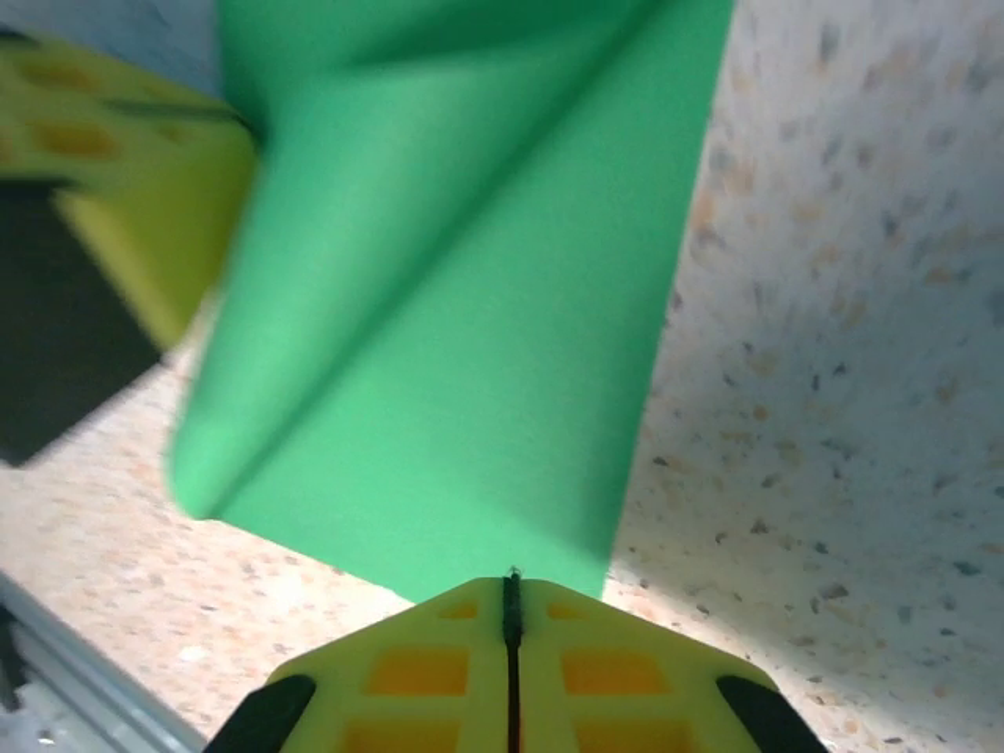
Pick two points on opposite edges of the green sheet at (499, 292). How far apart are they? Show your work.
True size ≈ 6.8 cm
Edges: (232, 263), (663, 310)
Size in pixels = √((663 - 232)² + (310 - 263)²) = 434 px
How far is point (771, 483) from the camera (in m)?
0.084
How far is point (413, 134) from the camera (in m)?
0.075
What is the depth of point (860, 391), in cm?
7.5
